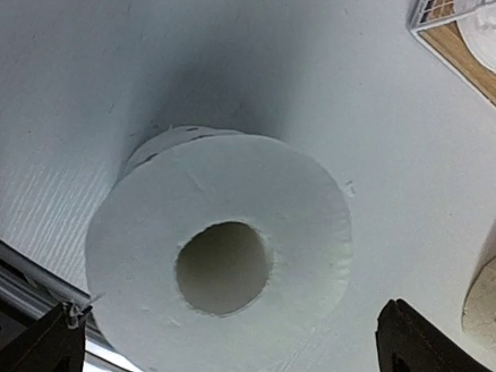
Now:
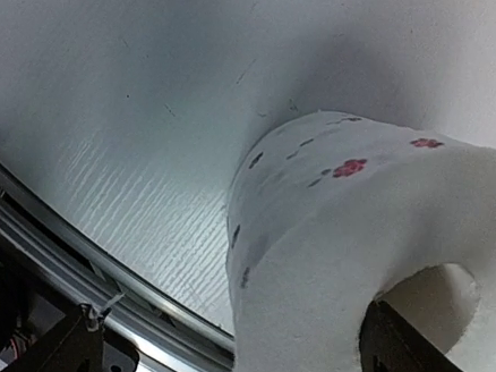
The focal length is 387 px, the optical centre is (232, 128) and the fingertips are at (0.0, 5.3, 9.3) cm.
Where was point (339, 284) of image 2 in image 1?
[149, 237]
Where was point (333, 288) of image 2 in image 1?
[145, 241]
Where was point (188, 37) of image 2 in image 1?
[70, 79]
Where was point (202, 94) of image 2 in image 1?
[84, 123]
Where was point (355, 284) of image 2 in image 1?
[160, 236]
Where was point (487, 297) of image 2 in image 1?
[279, 247]
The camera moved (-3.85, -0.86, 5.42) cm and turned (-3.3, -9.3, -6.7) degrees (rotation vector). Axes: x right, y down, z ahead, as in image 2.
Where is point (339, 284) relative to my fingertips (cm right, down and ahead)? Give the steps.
In image 1: (149, 237)
Lens distortion: too large to triangulate
Depth by eye ~ 8.7 cm
Right of the camera ~ 2.6 cm
Down from the camera ~ 3.8 cm
From the fingertips = (right, down, depth) - fingertips = (2.6, 3.8, 8.7) - (0.0, 5.3, 9.3) = (2.6, -1.5, -0.6) cm
Would closing now pinch that exact spot? maybe
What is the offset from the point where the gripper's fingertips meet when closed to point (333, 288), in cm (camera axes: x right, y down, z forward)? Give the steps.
In image 1: (145, 241)
Lens distortion: too large to triangulate
Depth by eye ~ 8.7 cm
Right of the camera ~ 2.5 cm
Down from the camera ~ 3.9 cm
From the fingertips = (right, down, depth) - fingertips = (2.5, 3.9, 8.7) - (0.0, 5.3, 9.3) = (2.5, -1.4, -0.6) cm
Would closing now pinch that exact spot? maybe
